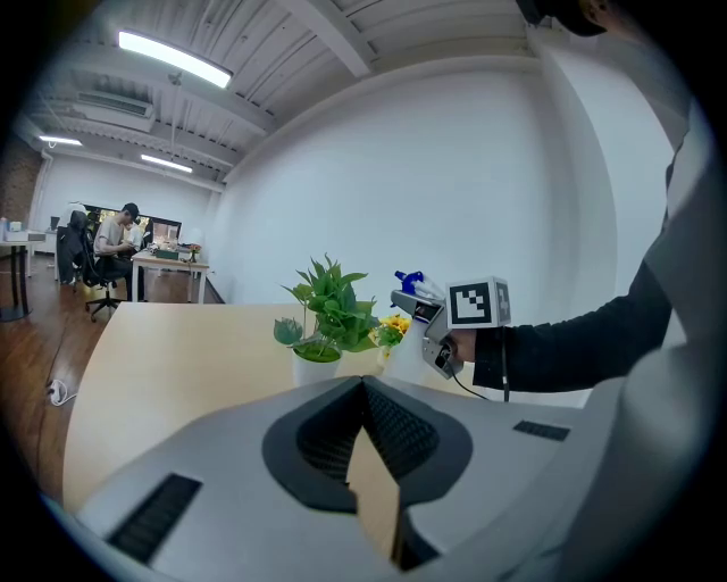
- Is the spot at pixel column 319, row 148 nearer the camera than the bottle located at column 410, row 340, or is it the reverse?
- The bottle located at column 410, row 340.
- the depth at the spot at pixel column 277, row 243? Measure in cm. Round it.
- 143cm.
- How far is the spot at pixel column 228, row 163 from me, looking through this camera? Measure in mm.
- 2527mm.
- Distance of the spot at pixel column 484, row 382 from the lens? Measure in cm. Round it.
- 20cm.
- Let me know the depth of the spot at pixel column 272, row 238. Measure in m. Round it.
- 1.49m.
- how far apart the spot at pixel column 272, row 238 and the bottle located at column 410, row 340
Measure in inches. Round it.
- 65in.
